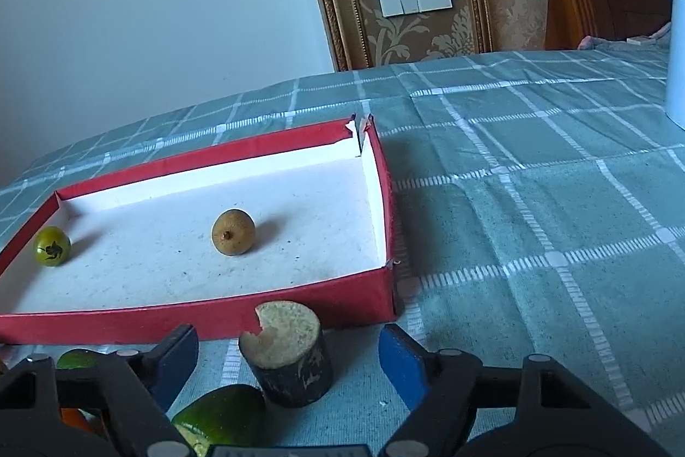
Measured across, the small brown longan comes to 3 cm.
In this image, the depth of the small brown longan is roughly 26 cm.
